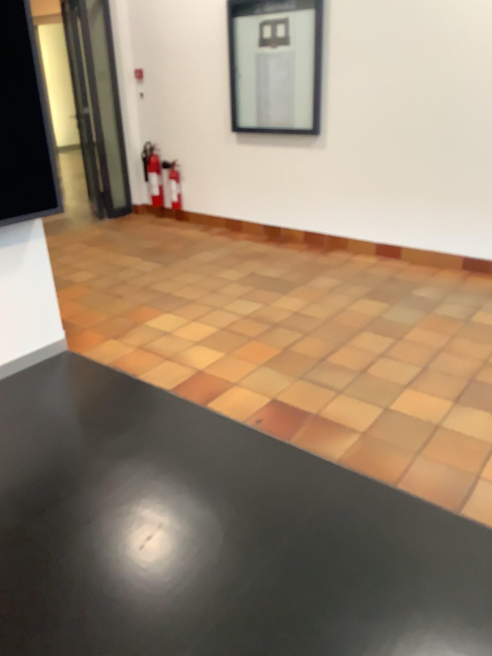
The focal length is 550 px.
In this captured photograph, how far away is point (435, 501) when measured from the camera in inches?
81.8

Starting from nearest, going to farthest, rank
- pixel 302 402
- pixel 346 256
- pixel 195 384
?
pixel 302 402 < pixel 195 384 < pixel 346 256

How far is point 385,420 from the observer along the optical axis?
8.43ft

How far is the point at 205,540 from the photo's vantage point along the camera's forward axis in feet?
6.35

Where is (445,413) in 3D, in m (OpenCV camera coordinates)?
(0.94, 0.40, 2.60)

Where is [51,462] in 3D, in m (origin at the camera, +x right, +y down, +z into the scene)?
(-0.82, 0.57, 2.34)

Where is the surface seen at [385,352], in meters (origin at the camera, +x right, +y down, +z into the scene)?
(0.81, 0.14, 3.19)

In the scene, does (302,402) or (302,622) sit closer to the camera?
(302,622)

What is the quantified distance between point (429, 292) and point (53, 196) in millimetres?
2666

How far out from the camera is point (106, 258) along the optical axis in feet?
15.8

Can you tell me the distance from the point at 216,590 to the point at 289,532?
34cm

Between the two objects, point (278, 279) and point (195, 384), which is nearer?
point (195, 384)

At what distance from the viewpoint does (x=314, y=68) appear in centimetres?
469

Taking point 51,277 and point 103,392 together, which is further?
point 51,277

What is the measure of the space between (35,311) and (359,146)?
3.01 metres

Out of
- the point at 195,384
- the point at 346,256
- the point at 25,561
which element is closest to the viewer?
the point at 25,561

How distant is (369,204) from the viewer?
15.7ft

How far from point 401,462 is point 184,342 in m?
1.54

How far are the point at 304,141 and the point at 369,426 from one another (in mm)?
3224

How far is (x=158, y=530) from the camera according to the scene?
6.51 ft

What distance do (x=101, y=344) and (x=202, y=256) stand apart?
1.77 meters

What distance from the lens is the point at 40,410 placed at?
8.86ft

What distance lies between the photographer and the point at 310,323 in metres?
3.57
